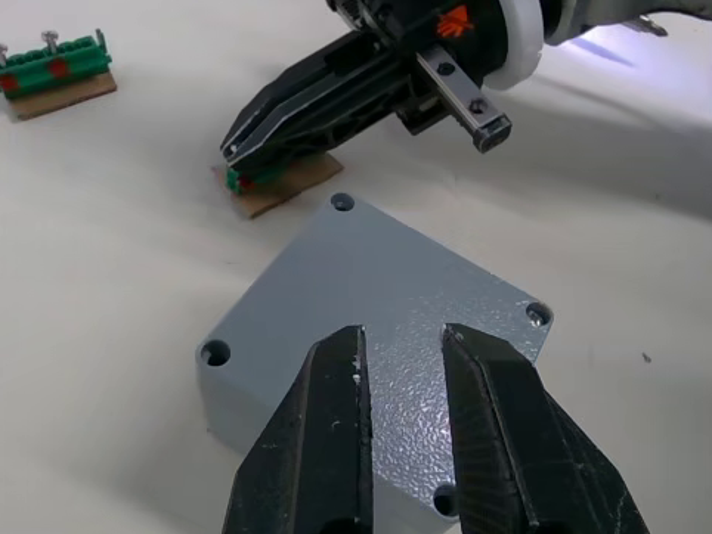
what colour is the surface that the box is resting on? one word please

white

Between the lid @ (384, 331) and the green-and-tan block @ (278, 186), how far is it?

Somewhere around 105 mm.

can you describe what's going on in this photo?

a grey box with holes in its corners sits on a white surface, with a pair of black gripper fingers in front of it. another black robot gripper reaches in from the top right, over a small green piece on a tan base. a similar green piece with screws sticking up from it is off at the upper left.

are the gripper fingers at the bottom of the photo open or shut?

they're open, with a gap between the two tips.

